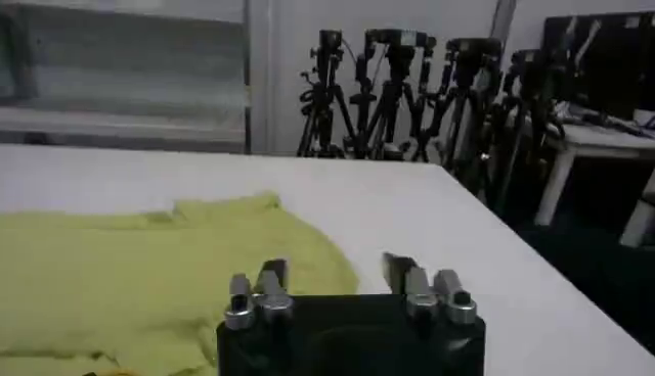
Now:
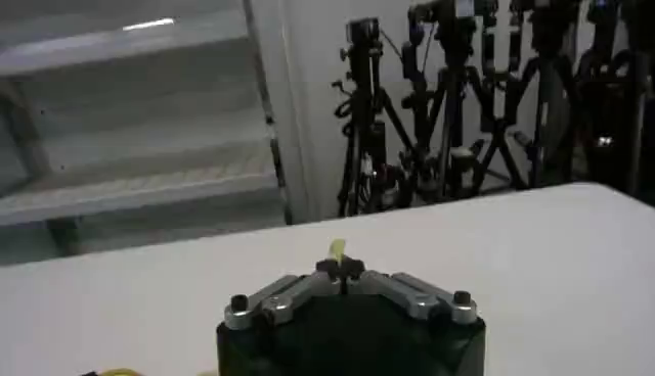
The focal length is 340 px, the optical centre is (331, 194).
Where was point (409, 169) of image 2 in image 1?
[349, 152]
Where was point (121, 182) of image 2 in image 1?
[110, 116]
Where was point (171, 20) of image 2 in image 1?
out of view
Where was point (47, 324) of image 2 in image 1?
[99, 175]
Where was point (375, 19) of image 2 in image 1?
[338, 33]
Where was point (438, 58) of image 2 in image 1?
[385, 72]
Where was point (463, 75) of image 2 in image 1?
[400, 88]
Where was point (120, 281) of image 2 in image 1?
[139, 164]
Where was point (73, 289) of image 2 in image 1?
[108, 164]
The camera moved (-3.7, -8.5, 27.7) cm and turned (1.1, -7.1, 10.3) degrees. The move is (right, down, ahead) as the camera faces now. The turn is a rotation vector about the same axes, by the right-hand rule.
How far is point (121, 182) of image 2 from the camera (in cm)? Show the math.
In image 1: (110, 116)
Lens distortion: small
Corrected for the turn = (110, 116) rotated by (-1.1, 7.1, -10.3) degrees = (157, 162)
Shift in x = 157 - 121 = 36 px
Pixels from centre = 157 - 331 = -174 px
Depth = (focal length * move right - pixels from centre * move ahead) / shift = (340 * (-3.7) - (-174) * 27.7) / 36 = (-1258 - (-4819.8)) / 36 = 3561.8 / 36 = 98.9 cm
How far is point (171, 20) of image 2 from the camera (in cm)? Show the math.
In image 1: out of view, so can't triangulate
Depth ≈ 111.3 cm
